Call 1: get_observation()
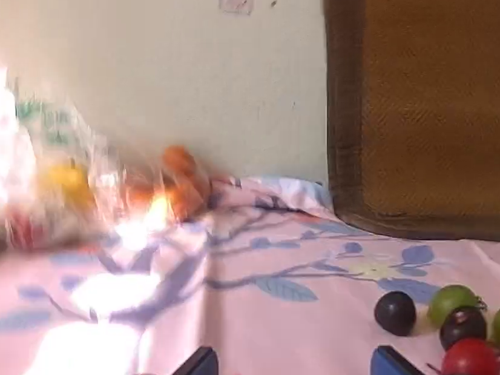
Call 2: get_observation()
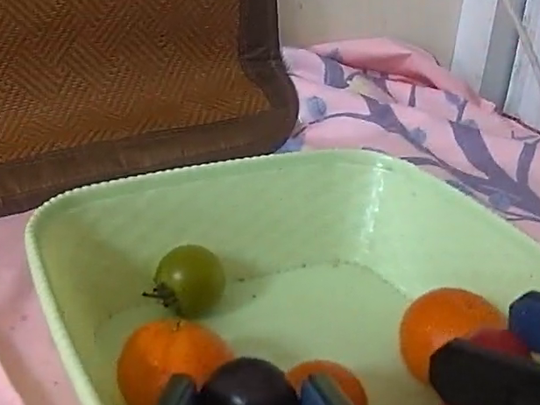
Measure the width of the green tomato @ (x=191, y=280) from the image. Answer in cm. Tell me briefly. roughly 2.7 centimetres
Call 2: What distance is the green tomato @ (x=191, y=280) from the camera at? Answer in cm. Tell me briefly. Depth: 24.3 centimetres.
